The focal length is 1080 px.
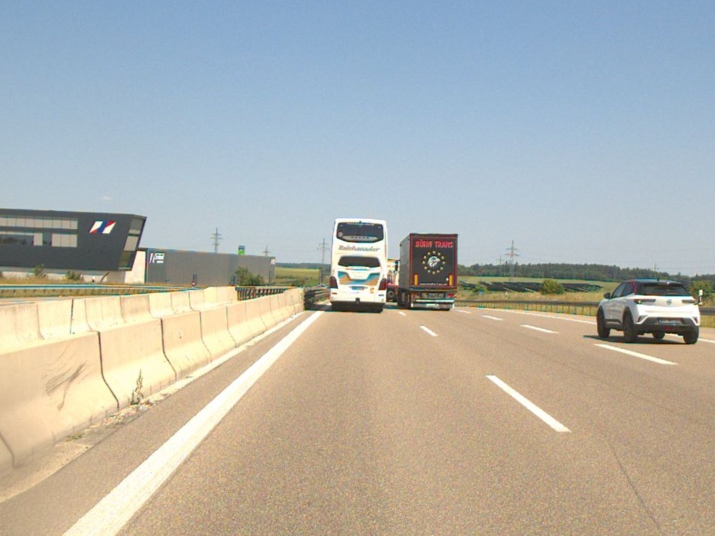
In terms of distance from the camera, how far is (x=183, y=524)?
663 centimetres

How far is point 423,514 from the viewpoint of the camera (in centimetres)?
698

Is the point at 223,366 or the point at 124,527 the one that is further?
the point at 223,366

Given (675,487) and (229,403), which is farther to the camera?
(229,403)

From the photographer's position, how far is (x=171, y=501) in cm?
730

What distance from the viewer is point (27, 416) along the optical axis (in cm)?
912

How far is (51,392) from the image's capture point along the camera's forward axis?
995 cm

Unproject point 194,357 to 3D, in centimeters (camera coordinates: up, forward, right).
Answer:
(-135, 1717, -257)

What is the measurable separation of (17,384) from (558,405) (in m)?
6.56

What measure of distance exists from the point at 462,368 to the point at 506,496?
10.5 metres

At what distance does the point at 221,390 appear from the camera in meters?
14.0

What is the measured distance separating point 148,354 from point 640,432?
262 inches

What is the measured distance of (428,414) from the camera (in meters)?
12.0

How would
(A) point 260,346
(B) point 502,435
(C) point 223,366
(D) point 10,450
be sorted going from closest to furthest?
(D) point 10,450
(B) point 502,435
(C) point 223,366
(A) point 260,346

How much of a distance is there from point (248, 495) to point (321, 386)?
24.1ft

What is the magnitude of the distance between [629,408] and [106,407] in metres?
6.03

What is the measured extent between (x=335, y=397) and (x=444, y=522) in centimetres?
684

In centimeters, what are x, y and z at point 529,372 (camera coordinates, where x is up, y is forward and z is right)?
(-162, 1740, 278)

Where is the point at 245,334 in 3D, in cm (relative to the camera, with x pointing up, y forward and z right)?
(-142, 2421, -251)

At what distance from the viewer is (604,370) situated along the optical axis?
18.1 m

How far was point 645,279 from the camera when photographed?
87.9ft

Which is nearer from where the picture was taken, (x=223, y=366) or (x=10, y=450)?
(x=10, y=450)

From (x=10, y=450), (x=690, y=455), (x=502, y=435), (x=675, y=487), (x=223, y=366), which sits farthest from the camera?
(x=223, y=366)
